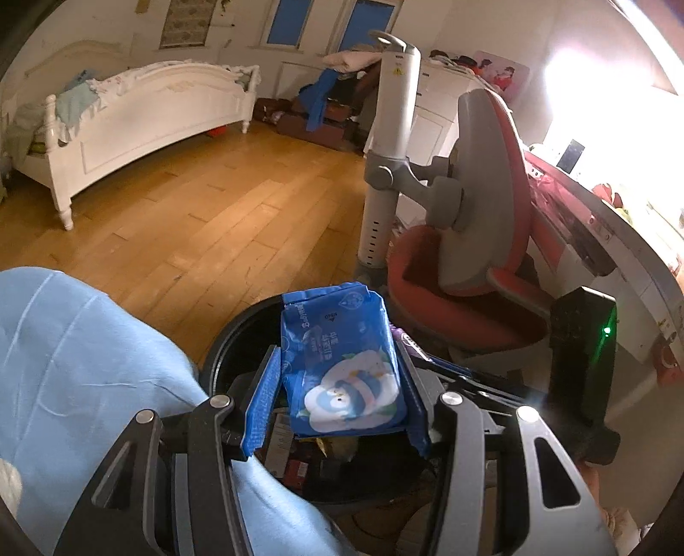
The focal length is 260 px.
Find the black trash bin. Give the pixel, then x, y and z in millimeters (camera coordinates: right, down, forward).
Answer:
(240, 334), at (-113, 57, 295)

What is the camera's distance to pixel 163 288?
31.04 inches

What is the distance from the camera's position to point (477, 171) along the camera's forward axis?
0.379 meters

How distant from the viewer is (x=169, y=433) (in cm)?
6.2

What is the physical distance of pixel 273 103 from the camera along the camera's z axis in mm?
2453

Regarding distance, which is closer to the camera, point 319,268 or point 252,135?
point 319,268

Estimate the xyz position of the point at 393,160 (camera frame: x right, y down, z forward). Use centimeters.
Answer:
(11.7, -25.6, 48.9)

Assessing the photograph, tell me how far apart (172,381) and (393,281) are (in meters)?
0.513

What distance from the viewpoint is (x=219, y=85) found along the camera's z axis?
1.425 meters

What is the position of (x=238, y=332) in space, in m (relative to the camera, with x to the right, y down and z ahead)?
(-0.115, 0.056, 0.294)

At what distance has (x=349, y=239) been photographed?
1.290m

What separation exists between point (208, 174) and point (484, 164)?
1550 mm

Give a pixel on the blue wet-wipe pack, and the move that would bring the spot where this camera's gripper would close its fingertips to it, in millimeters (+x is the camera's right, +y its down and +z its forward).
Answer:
(342,364), offset (3, -2, -25)

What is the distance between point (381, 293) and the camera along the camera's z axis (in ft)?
2.212

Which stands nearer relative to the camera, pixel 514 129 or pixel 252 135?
pixel 514 129

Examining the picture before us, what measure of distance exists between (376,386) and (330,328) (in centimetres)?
3.4

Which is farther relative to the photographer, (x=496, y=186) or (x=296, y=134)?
(x=296, y=134)

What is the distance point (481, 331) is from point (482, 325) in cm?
1.2

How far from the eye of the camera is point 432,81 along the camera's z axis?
4.782 ft

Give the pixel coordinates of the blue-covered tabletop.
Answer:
(77, 364)
